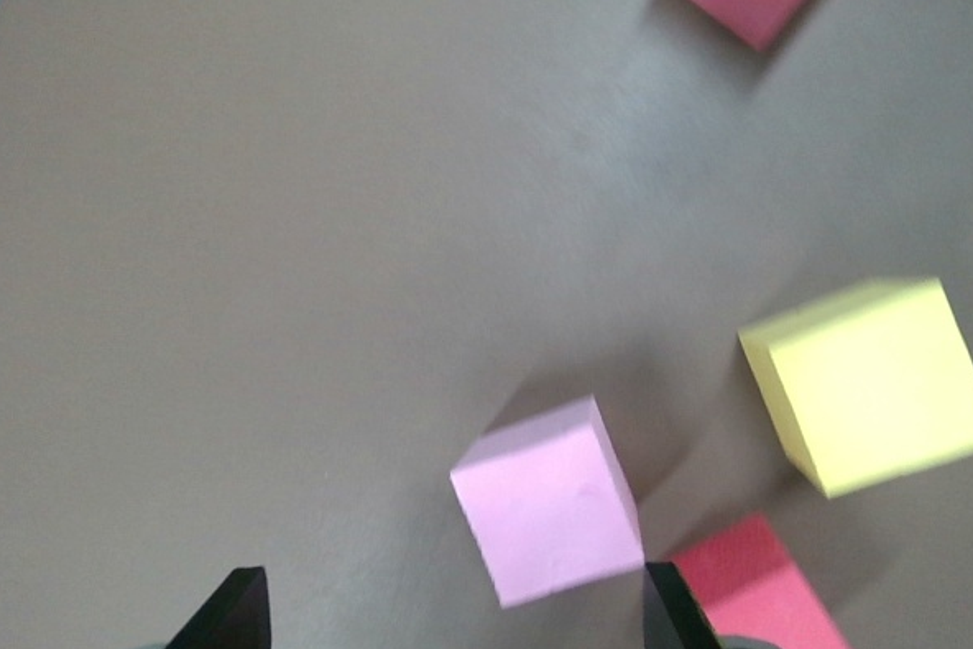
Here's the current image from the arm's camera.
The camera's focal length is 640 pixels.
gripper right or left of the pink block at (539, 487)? left
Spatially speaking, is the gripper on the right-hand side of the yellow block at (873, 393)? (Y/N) N
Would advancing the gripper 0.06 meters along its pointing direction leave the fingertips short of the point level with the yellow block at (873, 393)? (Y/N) Y
